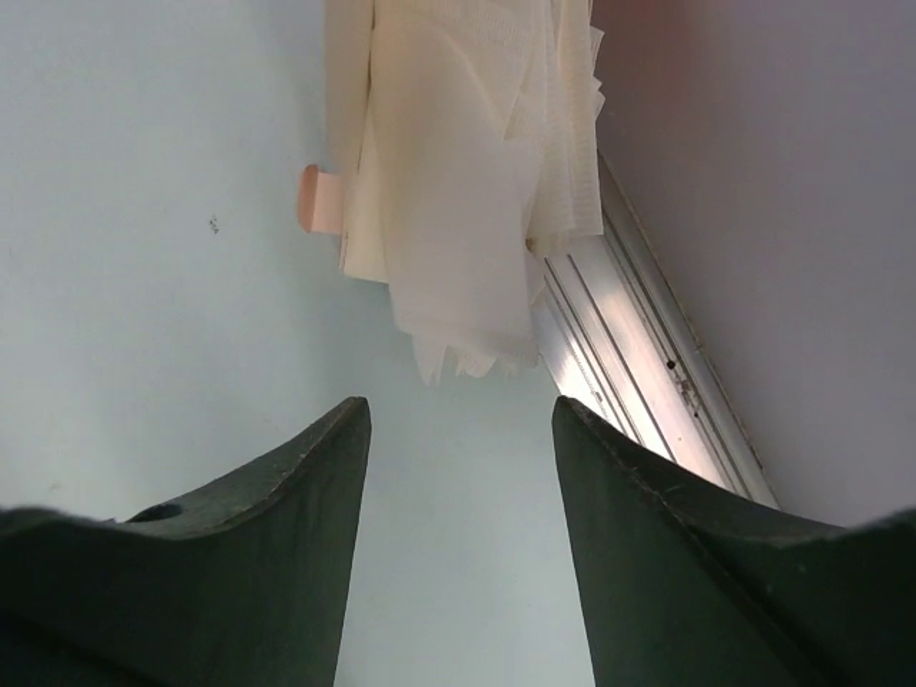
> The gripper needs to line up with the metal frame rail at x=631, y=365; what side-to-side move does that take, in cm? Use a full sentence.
In the left-right direction, the metal frame rail at x=631, y=365 is displaced from the claw by 8.6 cm to the right.
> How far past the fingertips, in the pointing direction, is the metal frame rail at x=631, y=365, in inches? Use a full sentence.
The gripper's remaining advance to be level with the metal frame rail at x=631, y=365 is 3.6 in.
